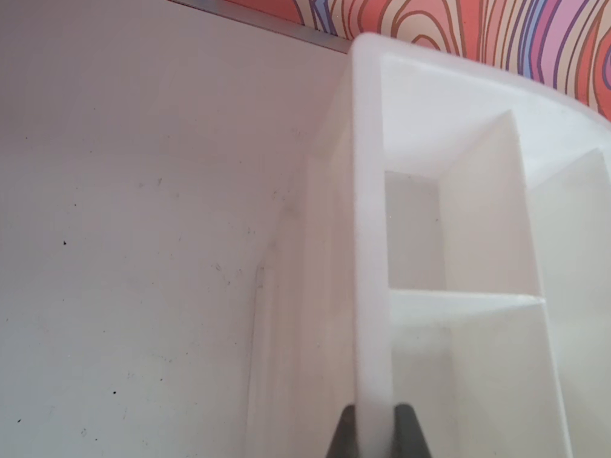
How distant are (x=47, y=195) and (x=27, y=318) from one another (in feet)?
0.28

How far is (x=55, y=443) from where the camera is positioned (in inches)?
11.85

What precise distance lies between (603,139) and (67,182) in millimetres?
366

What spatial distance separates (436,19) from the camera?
17.18 inches

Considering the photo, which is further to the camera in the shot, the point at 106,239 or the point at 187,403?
the point at 106,239

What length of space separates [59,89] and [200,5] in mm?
161

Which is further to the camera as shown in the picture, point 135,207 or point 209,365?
point 135,207

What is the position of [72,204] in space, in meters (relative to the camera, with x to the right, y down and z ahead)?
(-0.174, -0.019, 0.348)

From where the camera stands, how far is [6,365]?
31.0cm

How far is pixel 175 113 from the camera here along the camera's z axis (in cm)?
38.8

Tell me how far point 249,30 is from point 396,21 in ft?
0.55

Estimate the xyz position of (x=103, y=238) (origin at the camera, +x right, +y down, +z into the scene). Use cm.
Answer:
(-15.0, 0.5, 34.4)

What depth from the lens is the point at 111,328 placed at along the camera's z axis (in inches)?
12.84

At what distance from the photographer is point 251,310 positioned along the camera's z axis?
34.7 cm

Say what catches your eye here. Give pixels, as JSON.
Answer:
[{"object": "white organizer", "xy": [484, 196]}]

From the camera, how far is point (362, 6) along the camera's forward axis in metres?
0.44

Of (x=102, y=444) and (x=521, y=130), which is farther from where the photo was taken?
(x=102, y=444)

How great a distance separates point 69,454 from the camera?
0.986 feet
